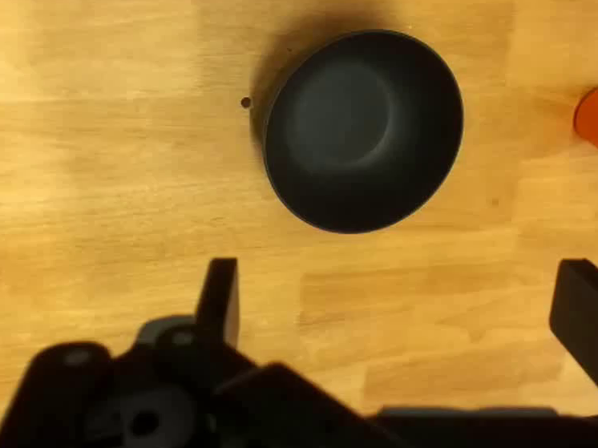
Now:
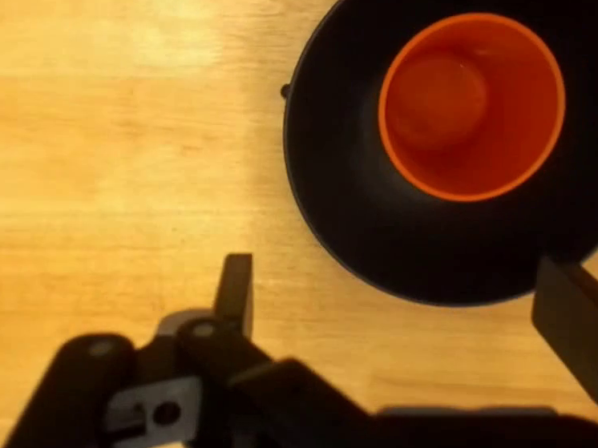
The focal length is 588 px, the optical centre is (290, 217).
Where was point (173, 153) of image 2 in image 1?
[168, 147]
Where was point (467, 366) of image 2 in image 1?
[360, 260]
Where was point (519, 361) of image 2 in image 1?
[389, 253]
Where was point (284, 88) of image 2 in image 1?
[243, 100]
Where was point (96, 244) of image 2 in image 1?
[114, 214]
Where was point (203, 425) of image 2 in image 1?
on the gripper
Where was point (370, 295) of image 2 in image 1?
[301, 225]
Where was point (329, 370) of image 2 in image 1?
[277, 275]
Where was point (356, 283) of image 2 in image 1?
[292, 219]
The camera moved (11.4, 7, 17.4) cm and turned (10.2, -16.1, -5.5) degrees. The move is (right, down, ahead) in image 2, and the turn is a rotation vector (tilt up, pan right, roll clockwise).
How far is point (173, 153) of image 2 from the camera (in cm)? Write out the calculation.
Same point in image 1: (168, 147)
Lens distortion: small
Corrected for the turn = (168, 147) rotated by (-10.2, 16.1, 5.5) degrees = (338, 250)
Shift in x = 338 - 173 = 165 px
Pixels from centre = 338 - 290 = 48 px
Depth = (focal length * move right - pixels from centre * move ahead) / shift = (588 * 11.4 - 48 * 17.4) / 165 = (6703.2 - 835.2) / 165 = 5868 / 165 = 35.6 cm
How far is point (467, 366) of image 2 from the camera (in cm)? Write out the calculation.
Same point in image 1: (360, 260)
Lens distortion: small
Corrected for the turn = (360, 260) rotated by (-10.2, 16.1, 5.5) degrees = (533, 392)
Shift in x = 533 - 467 = 66 px
Pixels from centre = 533 - 290 = 243 px
Depth = (focal length * move right - pixels from centre * move ahead) / shift = (588 * 11.4 - 243 * 17.4) / 66 = (6703.2 - 4228.2) / 66 = 2475 / 66 = 37.5 cm
